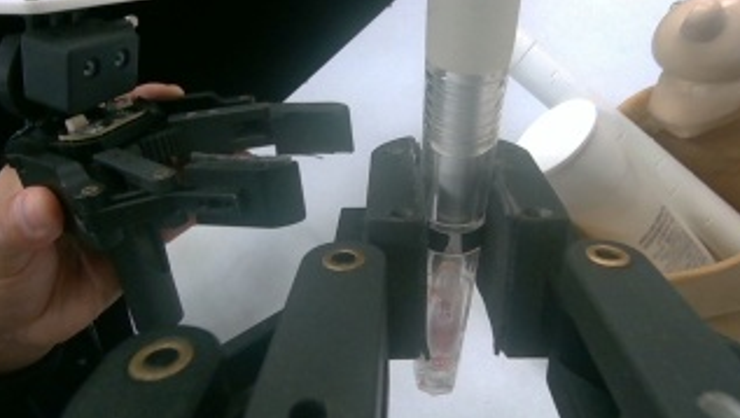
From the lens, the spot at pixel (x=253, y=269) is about 13.6 in away.
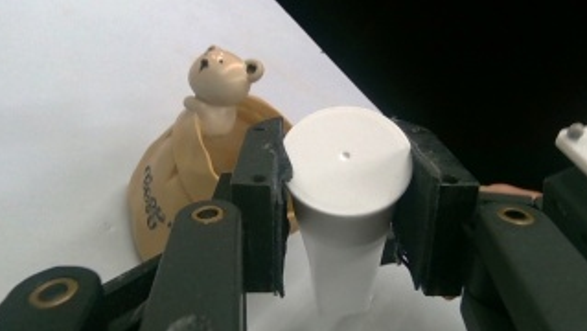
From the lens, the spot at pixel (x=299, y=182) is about 3.8 in away.
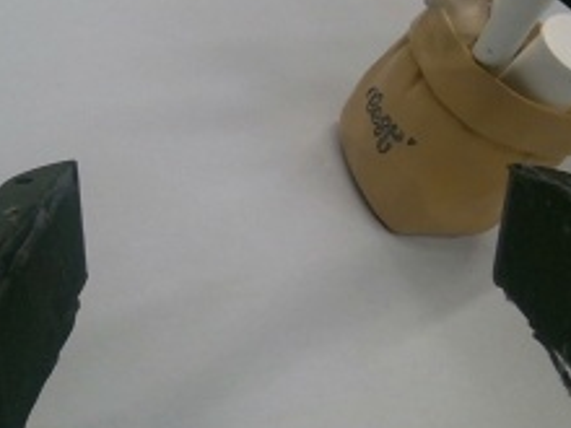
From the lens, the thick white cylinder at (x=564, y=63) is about 6.8 in away.
